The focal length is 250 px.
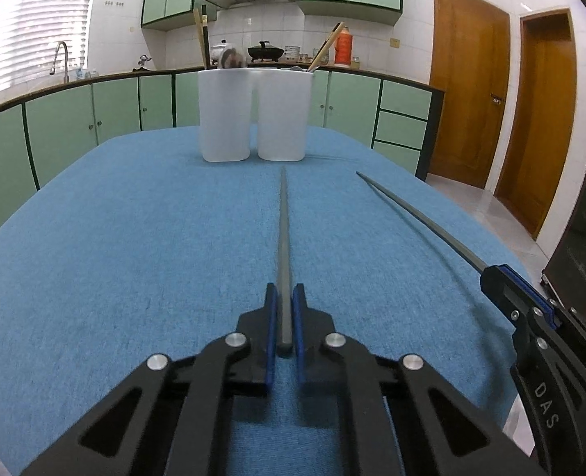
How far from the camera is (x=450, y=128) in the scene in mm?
1873

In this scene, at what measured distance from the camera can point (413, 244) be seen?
0.597ft

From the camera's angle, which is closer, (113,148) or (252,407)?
(252,407)

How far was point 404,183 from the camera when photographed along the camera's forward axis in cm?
29.9

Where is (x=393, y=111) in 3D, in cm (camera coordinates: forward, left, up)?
(149.3, -70.6, 86.8)

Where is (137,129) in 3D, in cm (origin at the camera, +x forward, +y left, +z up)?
(145.8, 112.2, 78.3)

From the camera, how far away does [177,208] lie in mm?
200

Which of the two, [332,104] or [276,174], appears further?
[332,104]

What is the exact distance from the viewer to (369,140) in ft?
5.414

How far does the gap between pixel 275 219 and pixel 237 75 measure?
7.61 inches

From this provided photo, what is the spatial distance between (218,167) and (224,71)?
0.120 meters

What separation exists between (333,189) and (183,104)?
6.856 feet

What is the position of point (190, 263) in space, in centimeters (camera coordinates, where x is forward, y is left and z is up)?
(14.6, 6.2, -1.6)

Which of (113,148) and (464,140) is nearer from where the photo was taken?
(113,148)

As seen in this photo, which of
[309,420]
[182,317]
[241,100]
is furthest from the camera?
[241,100]

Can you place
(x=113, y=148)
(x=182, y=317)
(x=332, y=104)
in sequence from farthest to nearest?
1. (x=332, y=104)
2. (x=113, y=148)
3. (x=182, y=317)

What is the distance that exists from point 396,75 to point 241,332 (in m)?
2.394

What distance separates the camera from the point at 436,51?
4.906 feet

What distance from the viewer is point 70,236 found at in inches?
5.92

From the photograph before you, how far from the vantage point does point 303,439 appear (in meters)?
0.071

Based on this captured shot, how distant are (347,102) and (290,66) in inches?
18.89

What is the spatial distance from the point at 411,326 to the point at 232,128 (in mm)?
287

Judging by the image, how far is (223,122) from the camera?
0.281 m
